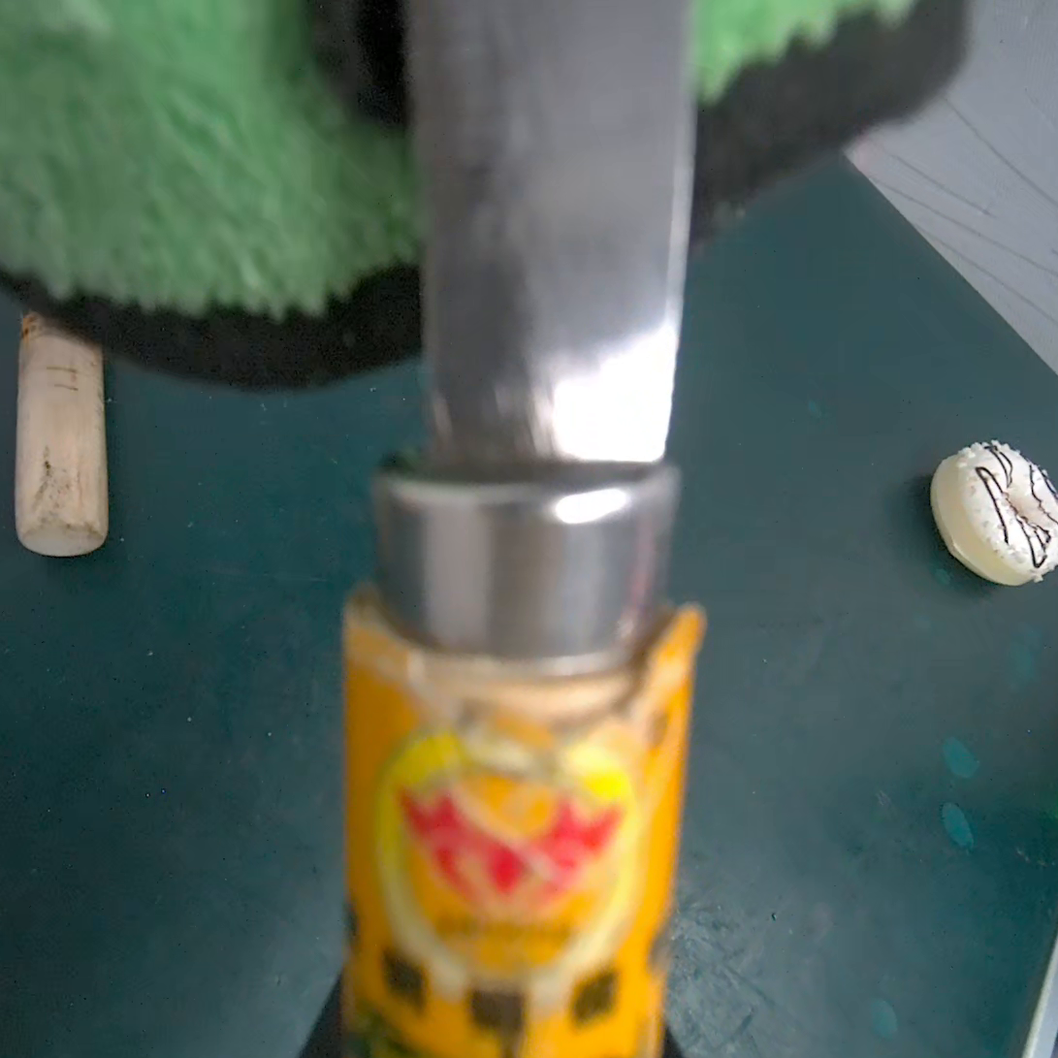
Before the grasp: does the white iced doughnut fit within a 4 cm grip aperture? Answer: No.
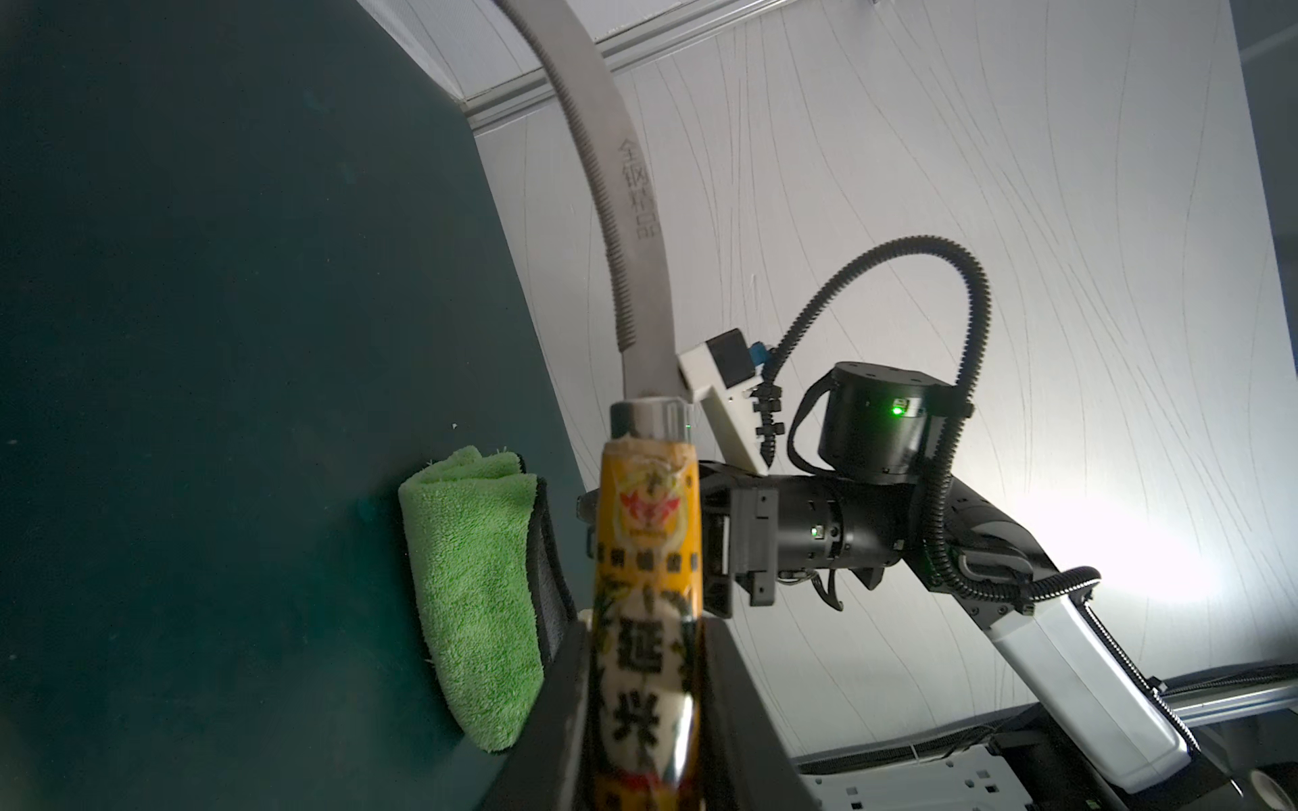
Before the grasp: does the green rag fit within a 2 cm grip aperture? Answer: No.
